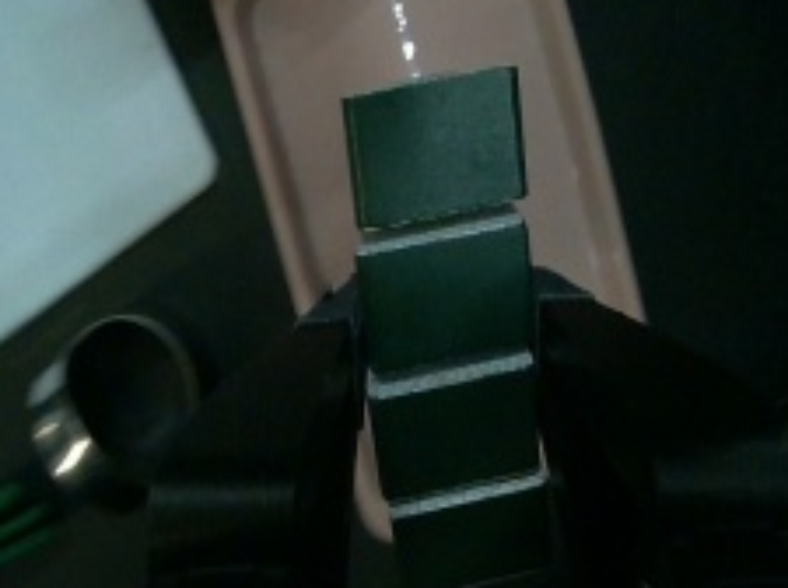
### So in this shot, is the white board at (x=36, y=33) right or left of the sushi roll?
Left

### Is the sushi roll farther from the camera or closer to it than the white board at (x=36, y=33)?
Closer

### From this view, does the sushi roll appear narrower than 10 millimetres? Yes or no?
No

